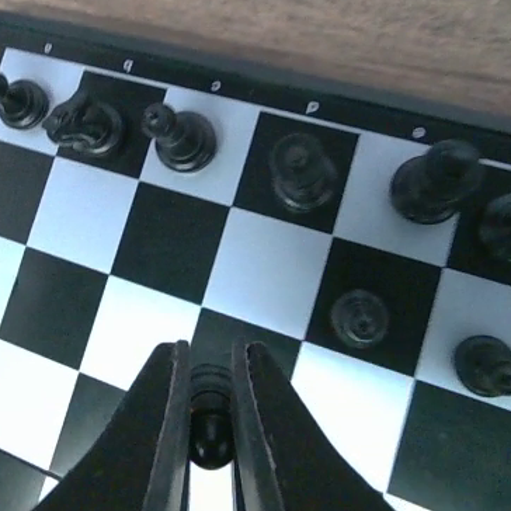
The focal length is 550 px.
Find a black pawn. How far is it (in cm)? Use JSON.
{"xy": [486, 364], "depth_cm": 14.0}
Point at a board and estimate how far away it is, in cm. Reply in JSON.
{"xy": [55, 263], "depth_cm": 17.9}
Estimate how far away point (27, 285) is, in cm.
18.0
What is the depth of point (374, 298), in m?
0.153
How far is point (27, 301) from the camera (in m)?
0.179
